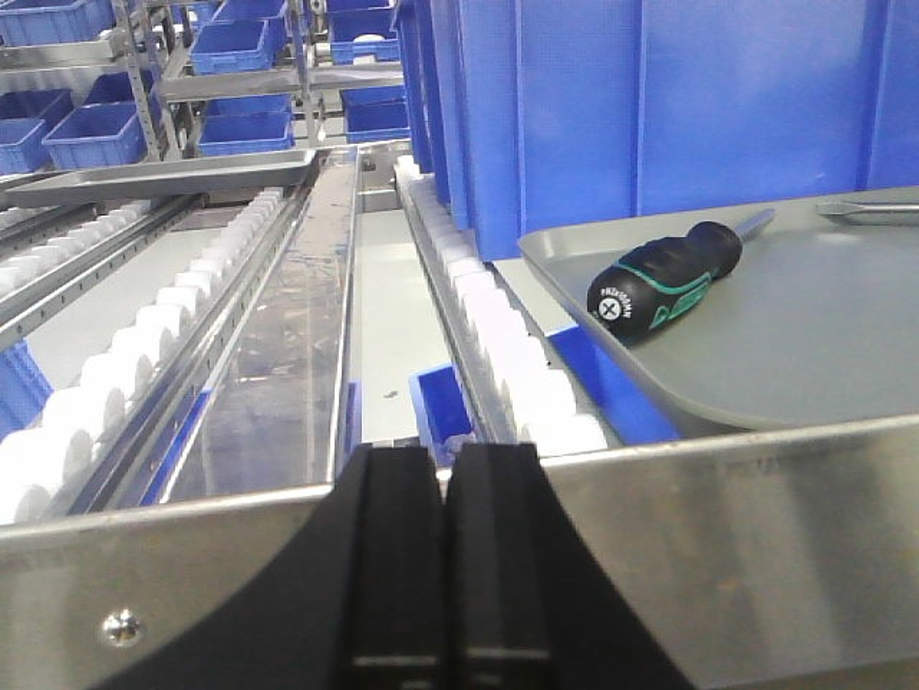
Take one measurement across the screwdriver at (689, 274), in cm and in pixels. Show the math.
Real size ≈ 2.8 cm
Edges: (667, 237), (703, 297)
Apparent size = √((703 - 667)² + (297 - 237)²) = 70 px
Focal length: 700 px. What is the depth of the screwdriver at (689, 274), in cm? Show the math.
Depth = focal length × real size / apparent size = 700 × 2.8 / 70 = 28.0 cm
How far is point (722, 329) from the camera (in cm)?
27.6
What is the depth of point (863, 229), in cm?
38.7
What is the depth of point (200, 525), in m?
0.11
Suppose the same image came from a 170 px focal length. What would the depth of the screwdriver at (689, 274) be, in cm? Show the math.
Depth = focal length × real size / apparent size = 170 × 2.8 / 70 = 6.8 cm
